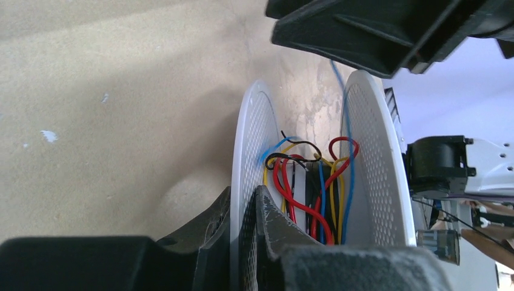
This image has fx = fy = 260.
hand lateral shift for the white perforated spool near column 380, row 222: Right by 6.2 centimeters
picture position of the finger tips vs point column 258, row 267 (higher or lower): Higher
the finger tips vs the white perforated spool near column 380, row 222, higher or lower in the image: Higher
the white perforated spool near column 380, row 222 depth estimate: 11.7 centimeters
